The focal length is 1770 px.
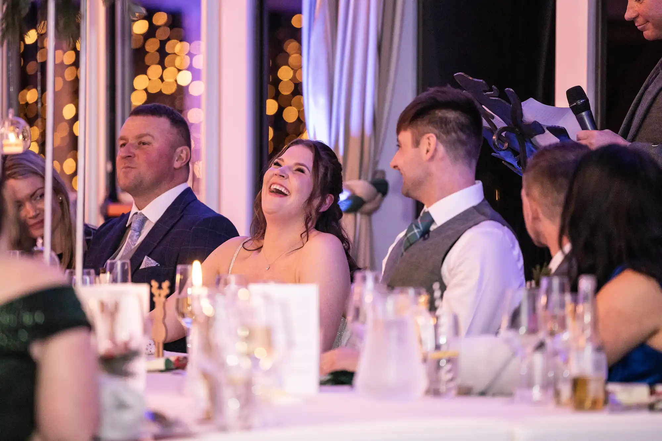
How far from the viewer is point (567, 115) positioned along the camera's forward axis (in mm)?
6672

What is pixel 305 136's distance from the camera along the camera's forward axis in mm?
11375

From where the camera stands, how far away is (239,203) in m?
11.7

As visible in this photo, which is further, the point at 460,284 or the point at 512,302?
the point at 460,284

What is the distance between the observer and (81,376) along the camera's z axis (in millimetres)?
2746

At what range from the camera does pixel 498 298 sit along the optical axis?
533 cm

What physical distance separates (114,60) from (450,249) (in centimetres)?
818

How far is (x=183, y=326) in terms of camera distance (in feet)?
21.3

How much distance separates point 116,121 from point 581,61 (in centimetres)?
541

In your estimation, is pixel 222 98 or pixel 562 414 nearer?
pixel 562 414

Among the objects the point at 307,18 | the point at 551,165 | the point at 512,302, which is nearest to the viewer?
the point at 512,302

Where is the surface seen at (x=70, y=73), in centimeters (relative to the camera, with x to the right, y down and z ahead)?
(-204, -115, 1384)

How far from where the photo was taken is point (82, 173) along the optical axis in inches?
172

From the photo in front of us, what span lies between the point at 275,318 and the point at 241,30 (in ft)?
28.7

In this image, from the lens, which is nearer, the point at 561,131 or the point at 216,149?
the point at 561,131

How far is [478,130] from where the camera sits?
6039 mm

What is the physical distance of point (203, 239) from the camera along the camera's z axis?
7.62 meters

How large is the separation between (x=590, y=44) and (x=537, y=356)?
5.35 meters

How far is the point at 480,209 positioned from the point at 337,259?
33.2 inches

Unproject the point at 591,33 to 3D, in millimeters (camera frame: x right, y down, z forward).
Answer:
(1273, -913, 8664)

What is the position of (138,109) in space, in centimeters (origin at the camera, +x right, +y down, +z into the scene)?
(-93, -54, 855)

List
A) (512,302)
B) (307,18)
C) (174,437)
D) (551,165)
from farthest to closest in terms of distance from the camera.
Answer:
(307,18) > (551,165) > (512,302) > (174,437)

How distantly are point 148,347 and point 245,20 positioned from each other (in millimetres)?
6596
